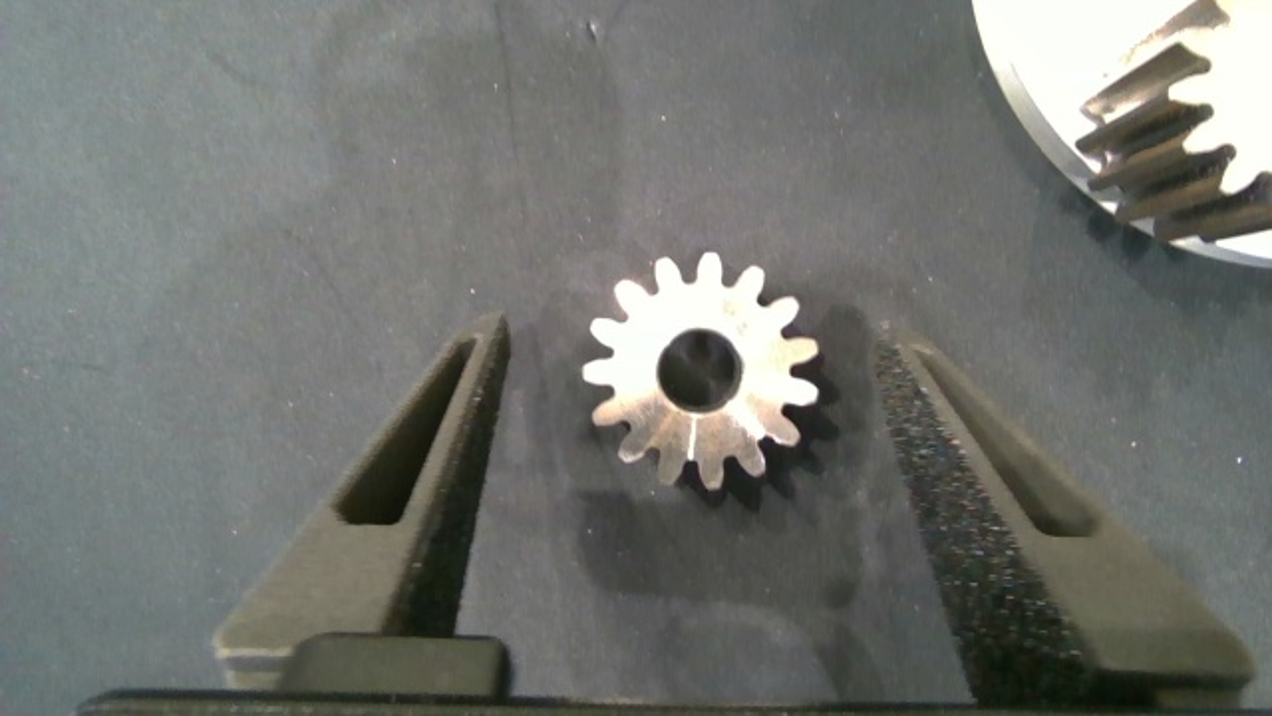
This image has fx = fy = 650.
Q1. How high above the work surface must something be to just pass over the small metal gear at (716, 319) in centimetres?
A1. 2.5

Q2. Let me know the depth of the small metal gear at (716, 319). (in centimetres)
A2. 11.5

